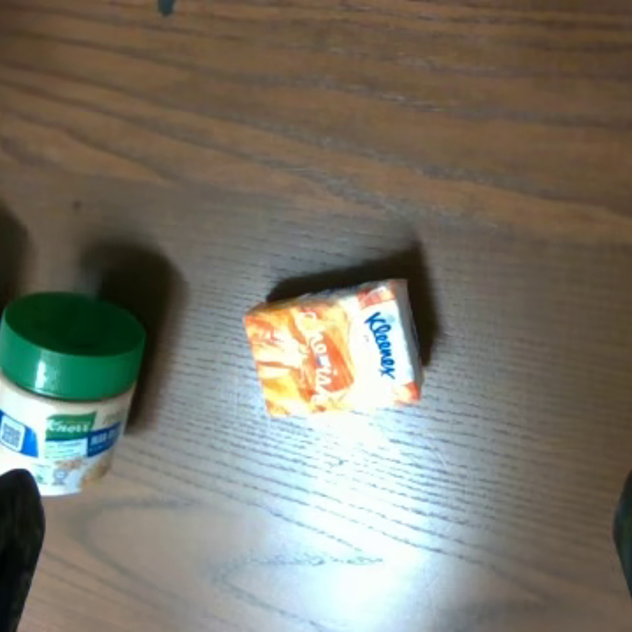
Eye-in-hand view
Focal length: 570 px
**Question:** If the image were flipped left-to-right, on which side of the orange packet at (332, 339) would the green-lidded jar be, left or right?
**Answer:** right

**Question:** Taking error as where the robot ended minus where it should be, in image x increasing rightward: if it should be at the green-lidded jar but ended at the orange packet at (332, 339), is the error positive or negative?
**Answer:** positive

